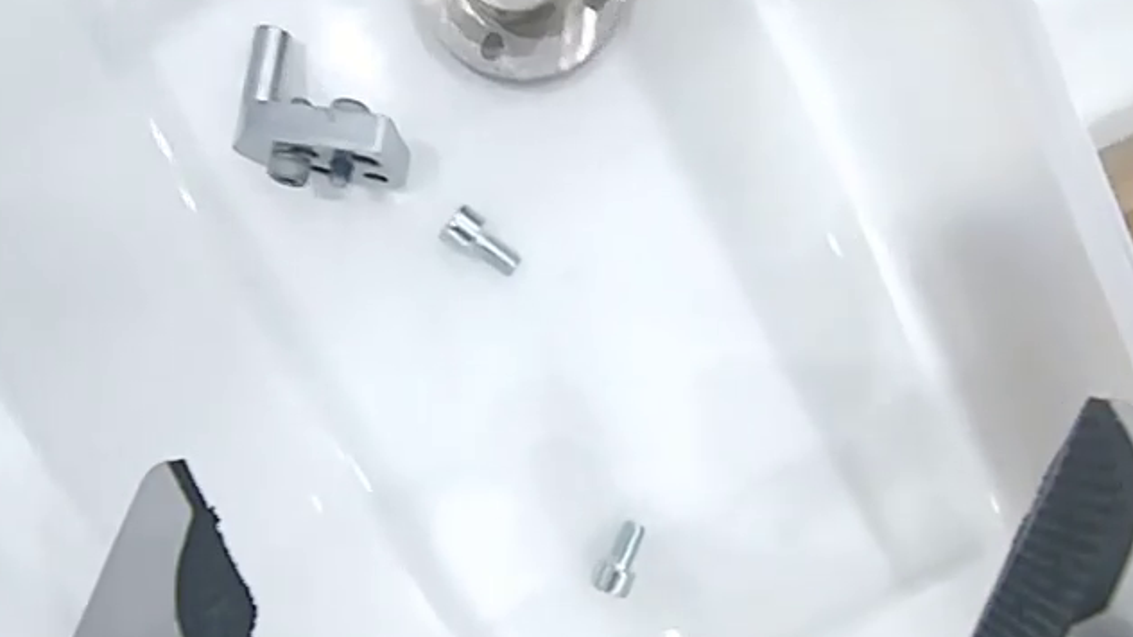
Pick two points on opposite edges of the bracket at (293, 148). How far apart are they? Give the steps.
Real size ≈ 2.6 cm
Edges: (270, 176), (333, 100)
Apparent size = √((333 − 270)² + (176 − 100)²) = 99 px
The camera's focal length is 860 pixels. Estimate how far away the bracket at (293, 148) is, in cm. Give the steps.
Distance from the camera = focal length × real size ÷ apparent size = 860 × 2.6 ÷ 99 = 22.6 cm
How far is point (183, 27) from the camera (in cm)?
23.1
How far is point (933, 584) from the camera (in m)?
0.275
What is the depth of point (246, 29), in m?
0.233
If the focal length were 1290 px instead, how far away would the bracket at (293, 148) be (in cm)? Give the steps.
Distance from the camera = focal length × real size ÷ apparent size = 1290 × 2.6 ÷ 99 = 33.9 cm
